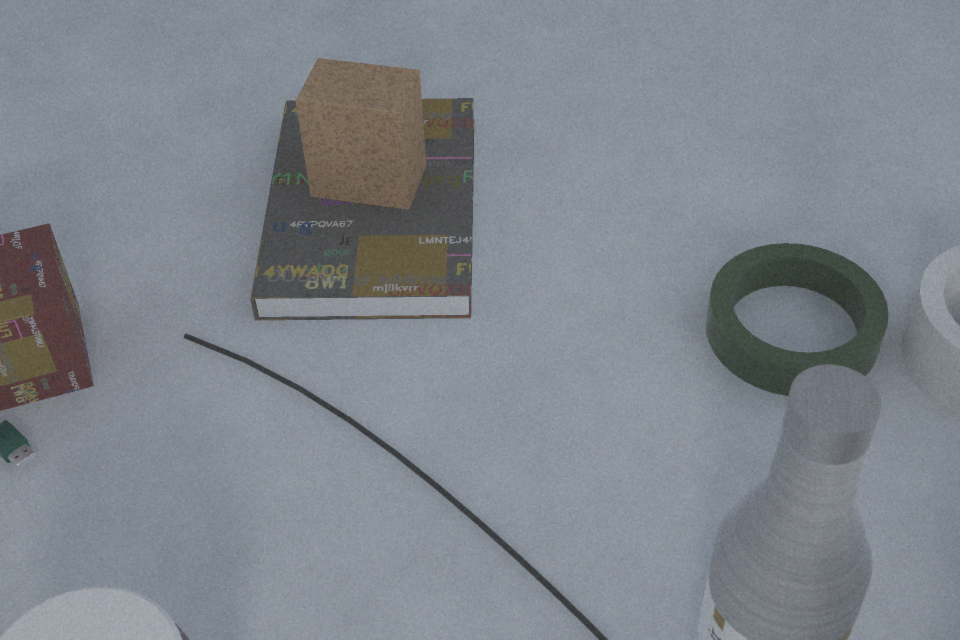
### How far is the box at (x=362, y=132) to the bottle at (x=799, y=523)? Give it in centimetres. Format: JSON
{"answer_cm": 41.2}

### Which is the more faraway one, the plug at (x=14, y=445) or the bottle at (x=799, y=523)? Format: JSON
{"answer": "plug"}

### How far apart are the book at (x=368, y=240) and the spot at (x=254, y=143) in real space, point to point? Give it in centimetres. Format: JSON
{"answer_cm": 15.1}

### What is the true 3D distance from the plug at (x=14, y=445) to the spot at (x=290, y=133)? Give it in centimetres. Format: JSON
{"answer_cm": 28.5}

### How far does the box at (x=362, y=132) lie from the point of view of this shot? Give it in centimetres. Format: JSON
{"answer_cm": 78.0}

